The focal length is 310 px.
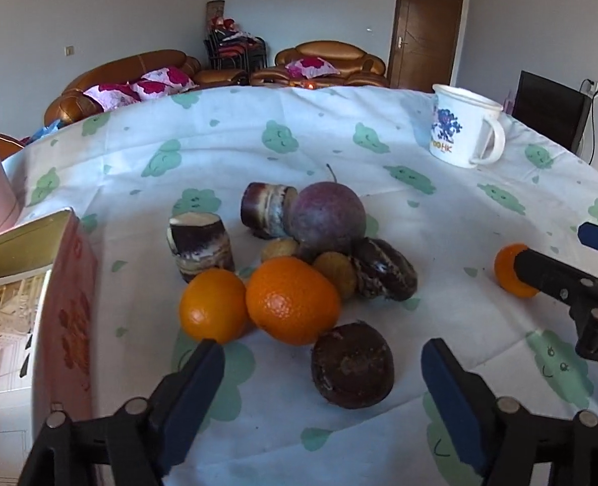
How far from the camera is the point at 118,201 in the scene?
26.9 cm

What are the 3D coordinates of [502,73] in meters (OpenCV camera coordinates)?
(1.962, -1.729, 2.220)

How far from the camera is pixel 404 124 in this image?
1.356 feet

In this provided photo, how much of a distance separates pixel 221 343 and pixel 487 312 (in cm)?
16.4

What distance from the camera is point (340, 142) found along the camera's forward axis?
1.266 feet

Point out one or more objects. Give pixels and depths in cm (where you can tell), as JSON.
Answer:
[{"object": "dark round fruit", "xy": [352, 365], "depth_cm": 12.1}, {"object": "open pink tin", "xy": [3, 336]}]

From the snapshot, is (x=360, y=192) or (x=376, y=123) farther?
(x=376, y=123)

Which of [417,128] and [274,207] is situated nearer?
[274,207]

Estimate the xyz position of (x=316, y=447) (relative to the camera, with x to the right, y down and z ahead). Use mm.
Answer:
(6, 87, 111)

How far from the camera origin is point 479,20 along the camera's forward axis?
249.6cm

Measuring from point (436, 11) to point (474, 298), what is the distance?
174.62 inches

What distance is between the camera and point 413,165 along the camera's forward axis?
1.128 ft

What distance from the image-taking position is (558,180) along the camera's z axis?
0.304m

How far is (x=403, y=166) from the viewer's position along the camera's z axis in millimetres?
333

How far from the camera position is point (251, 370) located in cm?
14.2

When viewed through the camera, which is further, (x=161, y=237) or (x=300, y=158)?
(x=300, y=158)

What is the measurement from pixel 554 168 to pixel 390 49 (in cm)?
400.7

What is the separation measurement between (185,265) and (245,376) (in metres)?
0.075
